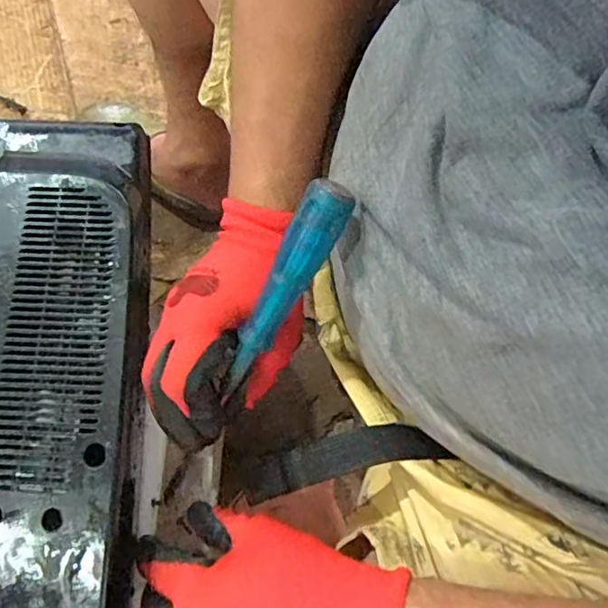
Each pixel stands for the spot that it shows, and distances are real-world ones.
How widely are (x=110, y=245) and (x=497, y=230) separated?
0.233m

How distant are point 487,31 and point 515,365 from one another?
5.65 inches

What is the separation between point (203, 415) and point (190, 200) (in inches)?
16.83

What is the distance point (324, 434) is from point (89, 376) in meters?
0.433

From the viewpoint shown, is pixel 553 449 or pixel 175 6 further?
pixel 175 6

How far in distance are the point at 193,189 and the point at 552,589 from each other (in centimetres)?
53.5

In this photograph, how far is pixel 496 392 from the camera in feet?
0.880

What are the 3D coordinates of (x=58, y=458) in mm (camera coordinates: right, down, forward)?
(-143, 88, 318)

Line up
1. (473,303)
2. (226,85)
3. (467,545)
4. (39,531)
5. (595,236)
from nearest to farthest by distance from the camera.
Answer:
(595,236), (473,303), (39,531), (467,545), (226,85)

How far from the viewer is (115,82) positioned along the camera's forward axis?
2.513ft

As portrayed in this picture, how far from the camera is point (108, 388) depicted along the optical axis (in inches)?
12.98

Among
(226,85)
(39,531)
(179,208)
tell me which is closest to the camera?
(39,531)

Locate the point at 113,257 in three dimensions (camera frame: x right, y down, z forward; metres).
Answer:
(-0.125, -0.031, 0.352)

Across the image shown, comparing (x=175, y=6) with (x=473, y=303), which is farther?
(x=175, y=6)

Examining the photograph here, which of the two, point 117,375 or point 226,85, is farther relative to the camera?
point 226,85

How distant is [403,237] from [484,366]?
0.067 meters

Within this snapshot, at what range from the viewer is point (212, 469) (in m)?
0.412

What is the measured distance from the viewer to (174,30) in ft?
1.585

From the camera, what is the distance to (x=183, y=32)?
48.8cm

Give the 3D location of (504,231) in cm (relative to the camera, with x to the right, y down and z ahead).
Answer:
(8.0, -3.1, 24.2)

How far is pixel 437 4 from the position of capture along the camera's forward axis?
26.4 centimetres

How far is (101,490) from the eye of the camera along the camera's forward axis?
313 mm

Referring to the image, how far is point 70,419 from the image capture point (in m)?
0.325
